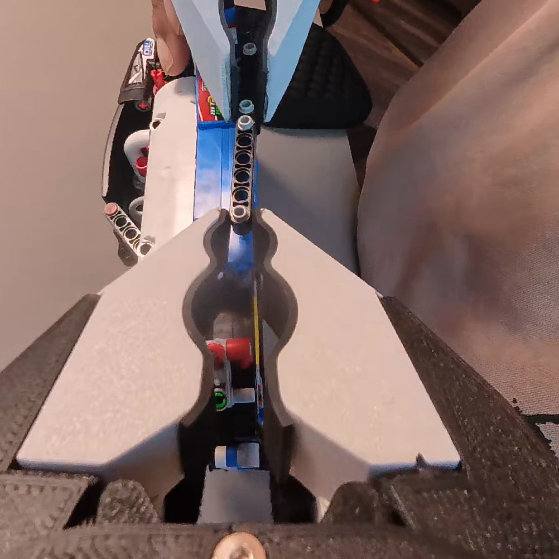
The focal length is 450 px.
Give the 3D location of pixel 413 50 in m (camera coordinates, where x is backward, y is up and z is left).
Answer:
(-2.544, 1.310, -0.732)

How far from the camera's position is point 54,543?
0.05m

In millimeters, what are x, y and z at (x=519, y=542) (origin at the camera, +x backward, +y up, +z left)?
(-61, -32, -29)

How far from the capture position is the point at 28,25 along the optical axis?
272 millimetres

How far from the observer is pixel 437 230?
313mm

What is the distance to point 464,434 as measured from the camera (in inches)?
2.87

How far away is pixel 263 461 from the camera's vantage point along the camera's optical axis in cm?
15.9

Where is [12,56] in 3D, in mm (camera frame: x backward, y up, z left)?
(-255, 138, 166)

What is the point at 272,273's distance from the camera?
0.340ft

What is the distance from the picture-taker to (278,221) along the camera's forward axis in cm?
12.2

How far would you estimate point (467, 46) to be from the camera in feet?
1.07

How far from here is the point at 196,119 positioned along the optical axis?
172 millimetres
